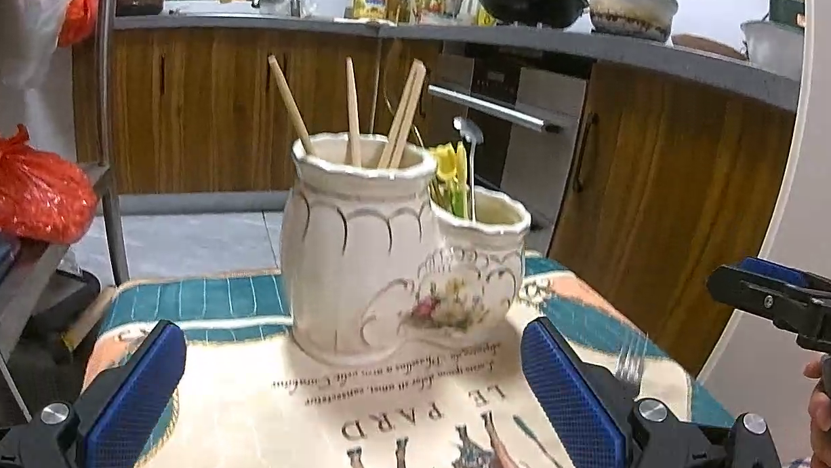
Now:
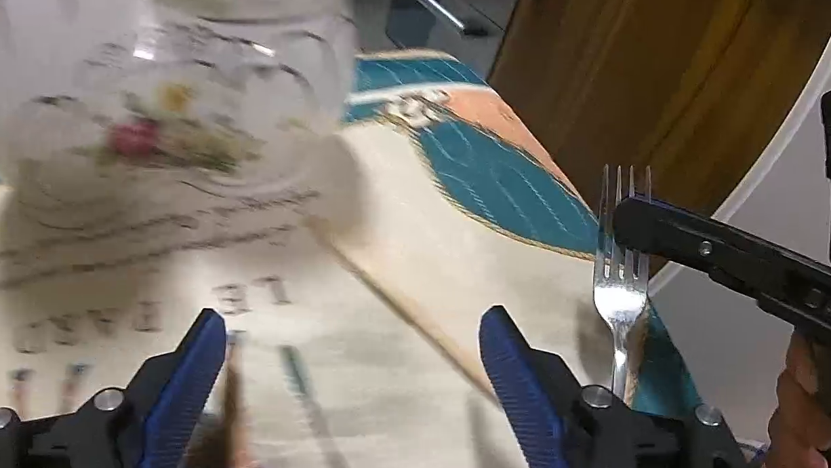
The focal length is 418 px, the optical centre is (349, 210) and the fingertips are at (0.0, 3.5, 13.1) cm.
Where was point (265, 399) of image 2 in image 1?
[513, 441]
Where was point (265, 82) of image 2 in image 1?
[499, 278]
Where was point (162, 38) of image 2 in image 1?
[452, 254]
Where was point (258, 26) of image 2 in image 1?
[498, 250]
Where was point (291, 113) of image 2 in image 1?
[506, 295]
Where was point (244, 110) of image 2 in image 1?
[487, 294]
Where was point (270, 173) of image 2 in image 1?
[483, 331]
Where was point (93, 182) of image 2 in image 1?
[391, 336]
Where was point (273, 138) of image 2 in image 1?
[493, 309]
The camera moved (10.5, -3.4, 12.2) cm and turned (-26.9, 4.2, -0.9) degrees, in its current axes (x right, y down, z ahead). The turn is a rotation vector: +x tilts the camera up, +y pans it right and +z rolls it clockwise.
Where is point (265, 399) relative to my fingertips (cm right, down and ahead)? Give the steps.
Same point in image 1: (513, 441)
Lens distortion: too large to triangulate
Depth: about 12.4 cm
Right of the camera: about -2.7 cm
Down from the camera: about 6.2 cm
Offset = (right, down, depth) - fingertips = (-2.7, 6.2, 12.4) - (0.0, 3.5, 13.1) = (-2.7, 2.7, -0.7) cm
Is that point where the fingertips would close? no
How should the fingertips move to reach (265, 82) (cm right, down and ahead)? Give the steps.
Same point in image 1: (499, 278)
Lens distortion: too large to triangulate
Depth: about 13.0 cm
Right of the camera: about -2.7 cm
Down from the camera: about -4.2 cm
Offset = (right, down, depth) - fingertips = (-2.7, -4.2, 13.0) - (0.0, 3.5, 13.1) = (-2.7, -7.7, -0.1) cm
Is that point where the fingertips would close? no
